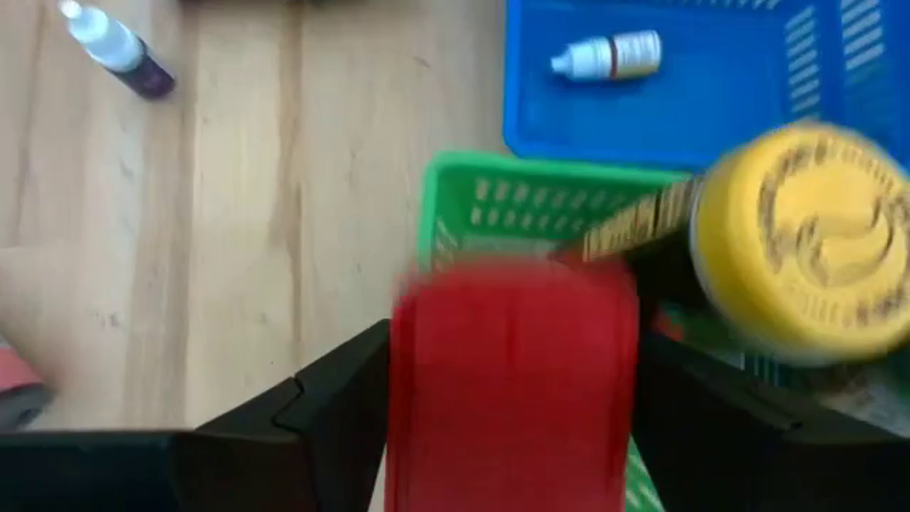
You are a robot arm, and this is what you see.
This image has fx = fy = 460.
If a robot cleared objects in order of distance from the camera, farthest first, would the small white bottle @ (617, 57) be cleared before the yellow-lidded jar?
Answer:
Yes.
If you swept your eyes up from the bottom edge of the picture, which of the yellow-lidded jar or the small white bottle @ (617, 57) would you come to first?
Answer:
The yellow-lidded jar.
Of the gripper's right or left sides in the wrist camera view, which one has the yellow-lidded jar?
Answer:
Right.
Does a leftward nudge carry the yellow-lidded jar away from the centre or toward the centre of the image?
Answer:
Toward the centre.
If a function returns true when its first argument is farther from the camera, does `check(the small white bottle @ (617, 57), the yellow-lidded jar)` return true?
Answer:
Yes.
